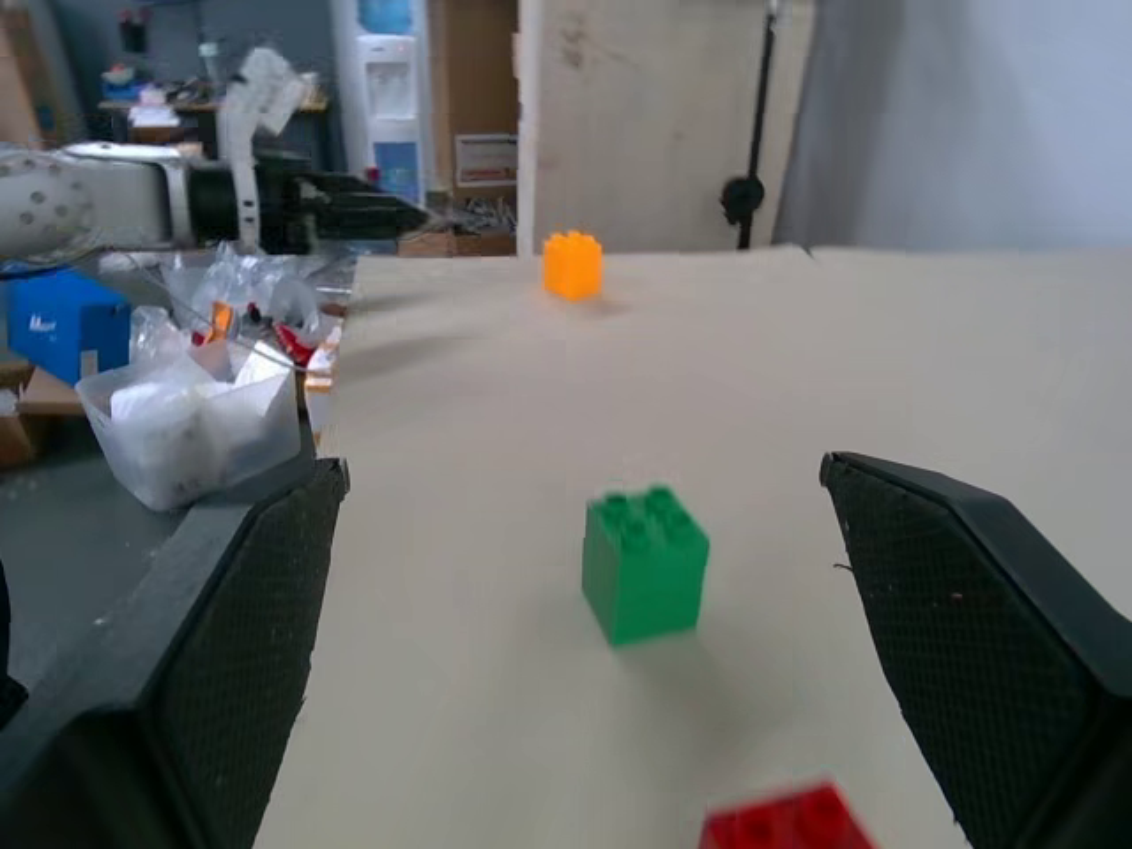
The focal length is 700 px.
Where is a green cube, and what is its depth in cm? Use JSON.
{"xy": [646, 563], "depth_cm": 22.9}
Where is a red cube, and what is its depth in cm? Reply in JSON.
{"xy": [787, 821], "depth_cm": 14.8}
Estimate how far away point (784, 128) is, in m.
1.10
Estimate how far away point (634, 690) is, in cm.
22.8
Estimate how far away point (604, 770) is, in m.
0.20
